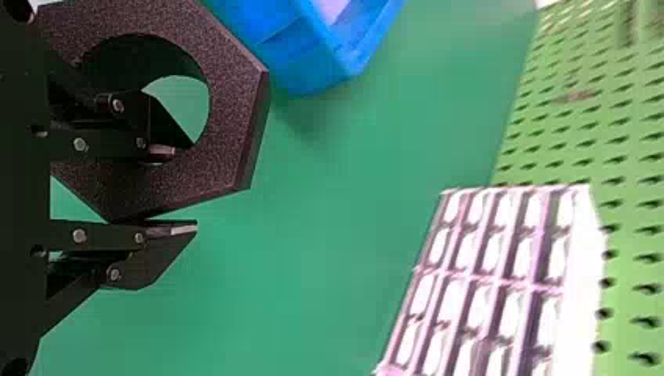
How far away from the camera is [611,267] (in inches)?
20.64

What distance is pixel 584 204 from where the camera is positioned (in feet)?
1.577

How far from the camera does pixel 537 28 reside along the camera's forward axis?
101.8 cm

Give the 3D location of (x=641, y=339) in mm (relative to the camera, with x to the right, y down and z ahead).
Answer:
(417, 201, 454)

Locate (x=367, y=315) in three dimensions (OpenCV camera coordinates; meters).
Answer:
(0.049, 0.183, 0.495)

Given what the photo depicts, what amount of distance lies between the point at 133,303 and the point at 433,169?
1.642 ft

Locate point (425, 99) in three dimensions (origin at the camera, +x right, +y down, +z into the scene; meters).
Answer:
(0.165, -0.166, 0.611)

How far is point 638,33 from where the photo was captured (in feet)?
2.507

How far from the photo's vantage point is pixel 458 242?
0.544 metres

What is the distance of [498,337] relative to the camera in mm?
421

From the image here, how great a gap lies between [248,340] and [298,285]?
0.084 metres

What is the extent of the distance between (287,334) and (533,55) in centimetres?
99.9

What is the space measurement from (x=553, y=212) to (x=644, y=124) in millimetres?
352

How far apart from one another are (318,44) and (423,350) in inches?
16.41

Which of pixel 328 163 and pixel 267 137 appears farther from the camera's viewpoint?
pixel 328 163

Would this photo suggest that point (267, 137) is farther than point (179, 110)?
Yes

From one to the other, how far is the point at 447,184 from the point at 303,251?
1.152 feet

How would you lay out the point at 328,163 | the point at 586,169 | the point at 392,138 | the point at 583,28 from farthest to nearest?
the point at 583,28 → the point at 586,169 → the point at 392,138 → the point at 328,163

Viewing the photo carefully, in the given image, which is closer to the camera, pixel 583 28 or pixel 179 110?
pixel 179 110

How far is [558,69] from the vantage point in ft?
2.822

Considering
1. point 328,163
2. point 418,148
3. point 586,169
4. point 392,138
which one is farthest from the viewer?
point 586,169

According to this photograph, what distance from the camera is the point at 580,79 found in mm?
795

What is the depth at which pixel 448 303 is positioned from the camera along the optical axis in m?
0.490
